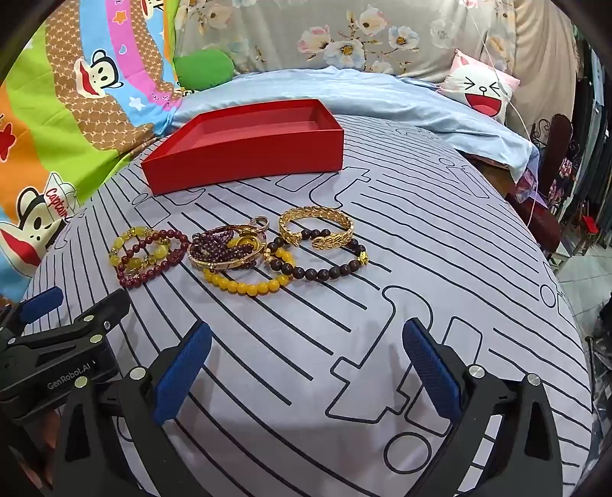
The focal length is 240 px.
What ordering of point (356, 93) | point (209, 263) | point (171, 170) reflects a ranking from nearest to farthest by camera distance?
point (209, 263)
point (171, 170)
point (356, 93)

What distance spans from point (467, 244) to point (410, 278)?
3.03 inches

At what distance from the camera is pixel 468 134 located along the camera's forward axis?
48.1 cm

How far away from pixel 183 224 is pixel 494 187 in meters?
0.851

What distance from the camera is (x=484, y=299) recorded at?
13.8cm

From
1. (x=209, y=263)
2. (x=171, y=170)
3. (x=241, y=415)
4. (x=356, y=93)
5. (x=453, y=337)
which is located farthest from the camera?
(x=356, y=93)

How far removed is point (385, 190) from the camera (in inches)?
9.18

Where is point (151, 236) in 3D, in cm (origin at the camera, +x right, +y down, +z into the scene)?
(-14.2, -1.9, 18.3)

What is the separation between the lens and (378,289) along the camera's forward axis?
15.3cm

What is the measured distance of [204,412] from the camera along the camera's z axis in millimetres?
99

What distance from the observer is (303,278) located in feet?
0.534

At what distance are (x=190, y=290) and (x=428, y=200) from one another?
9.34 inches

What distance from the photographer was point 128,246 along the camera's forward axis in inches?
7.67

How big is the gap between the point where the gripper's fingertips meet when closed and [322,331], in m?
0.012

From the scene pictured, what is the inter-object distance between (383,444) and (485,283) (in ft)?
0.458

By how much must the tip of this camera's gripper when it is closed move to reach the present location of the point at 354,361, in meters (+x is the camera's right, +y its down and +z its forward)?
(0.025, 0.021, -0.008)

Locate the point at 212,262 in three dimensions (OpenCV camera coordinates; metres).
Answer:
(-0.067, 0.004, 0.159)

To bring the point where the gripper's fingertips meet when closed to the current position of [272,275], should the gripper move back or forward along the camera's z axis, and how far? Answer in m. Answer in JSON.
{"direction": "forward", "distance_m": 0.037}

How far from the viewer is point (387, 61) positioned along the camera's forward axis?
91.1 cm

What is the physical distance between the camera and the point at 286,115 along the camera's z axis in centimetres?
40.1

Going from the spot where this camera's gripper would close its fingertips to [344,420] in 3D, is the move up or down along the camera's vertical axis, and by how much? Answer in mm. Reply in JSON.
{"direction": "down", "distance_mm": 46}

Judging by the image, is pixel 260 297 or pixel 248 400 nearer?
pixel 248 400

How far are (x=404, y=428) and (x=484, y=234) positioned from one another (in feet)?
0.625

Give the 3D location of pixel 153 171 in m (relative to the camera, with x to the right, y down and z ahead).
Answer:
(-0.184, -0.103, 0.228)

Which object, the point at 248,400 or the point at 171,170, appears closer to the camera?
the point at 248,400

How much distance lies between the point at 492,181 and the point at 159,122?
3.297 feet
